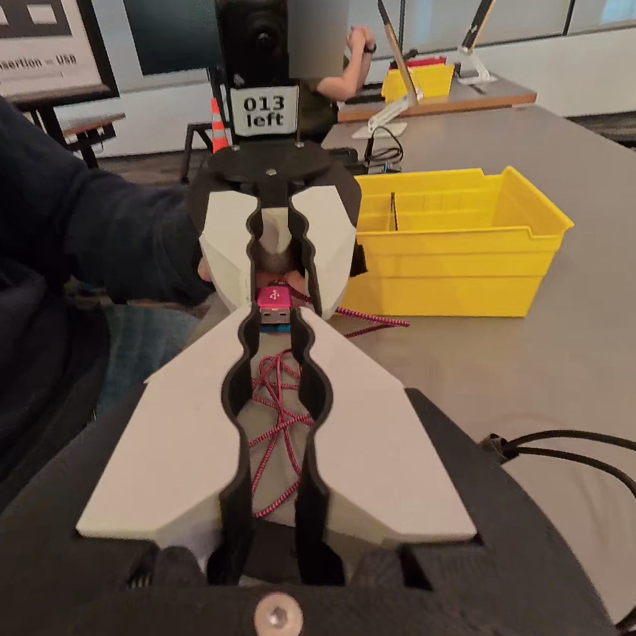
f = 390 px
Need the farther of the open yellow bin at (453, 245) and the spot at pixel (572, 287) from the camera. the spot at pixel (572, 287)
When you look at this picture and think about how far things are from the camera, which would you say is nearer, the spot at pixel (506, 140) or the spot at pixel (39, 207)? the spot at pixel (39, 207)
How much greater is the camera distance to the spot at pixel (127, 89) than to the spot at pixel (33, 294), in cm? around 422.4cm
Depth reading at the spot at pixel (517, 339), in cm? around 40.9cm
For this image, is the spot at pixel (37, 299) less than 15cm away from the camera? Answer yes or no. no
